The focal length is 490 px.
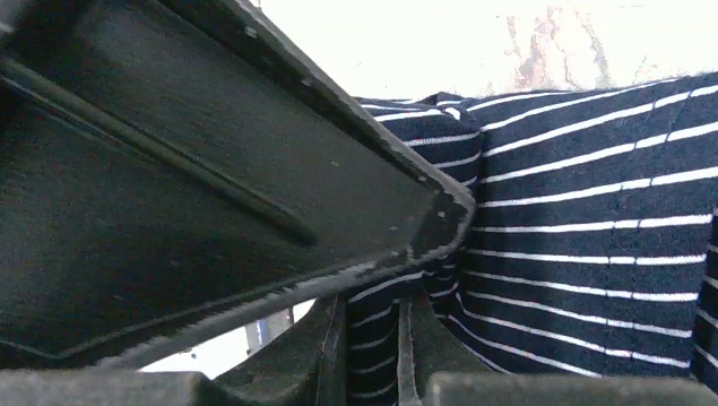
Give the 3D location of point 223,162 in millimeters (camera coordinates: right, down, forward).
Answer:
(-21, -6, 80)

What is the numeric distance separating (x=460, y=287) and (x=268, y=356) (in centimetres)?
5.8

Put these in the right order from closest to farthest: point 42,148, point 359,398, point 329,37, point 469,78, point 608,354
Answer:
point 42,148, point 608,354, point 359,398, point 469,78, point 329,37

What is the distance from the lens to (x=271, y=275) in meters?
0.087

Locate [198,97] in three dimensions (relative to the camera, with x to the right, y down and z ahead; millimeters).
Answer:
(-24, -16, 76)

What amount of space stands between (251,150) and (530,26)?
81 millimetres

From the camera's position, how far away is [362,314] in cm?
11.7

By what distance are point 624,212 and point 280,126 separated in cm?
6.2

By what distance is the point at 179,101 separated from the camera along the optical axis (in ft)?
0.244

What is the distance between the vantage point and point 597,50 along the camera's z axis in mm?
106

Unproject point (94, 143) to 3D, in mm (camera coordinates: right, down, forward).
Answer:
(-36, -8, 71)

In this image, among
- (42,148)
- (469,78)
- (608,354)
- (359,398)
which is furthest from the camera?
(469,78)

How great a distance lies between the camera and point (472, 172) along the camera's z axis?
0.116 metres

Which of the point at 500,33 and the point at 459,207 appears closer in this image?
the point at 459,207

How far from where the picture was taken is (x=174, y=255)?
7.8 centimetres

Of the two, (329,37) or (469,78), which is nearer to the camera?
(469,78)

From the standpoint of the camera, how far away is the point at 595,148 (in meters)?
0.091

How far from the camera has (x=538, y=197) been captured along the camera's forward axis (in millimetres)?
102

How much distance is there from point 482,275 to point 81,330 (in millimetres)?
84

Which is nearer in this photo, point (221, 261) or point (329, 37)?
point (221, 261)

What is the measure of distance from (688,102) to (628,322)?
39 mm

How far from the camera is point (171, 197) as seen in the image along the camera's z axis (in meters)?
0.076

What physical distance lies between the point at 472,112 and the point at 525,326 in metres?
0.053
